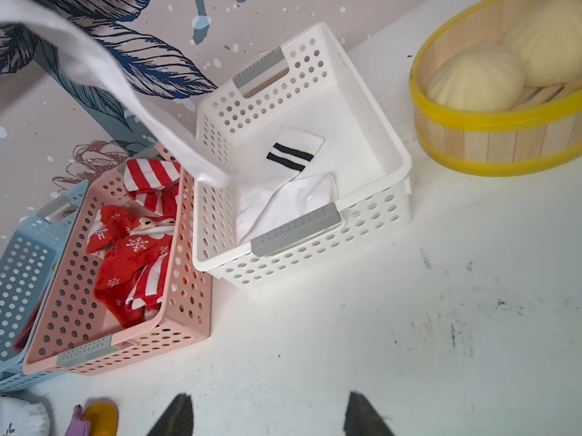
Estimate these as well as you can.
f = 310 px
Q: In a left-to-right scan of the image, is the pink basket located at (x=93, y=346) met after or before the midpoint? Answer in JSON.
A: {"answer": "before"}
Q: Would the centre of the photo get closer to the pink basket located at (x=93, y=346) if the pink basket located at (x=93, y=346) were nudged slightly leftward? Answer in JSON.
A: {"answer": "no"}
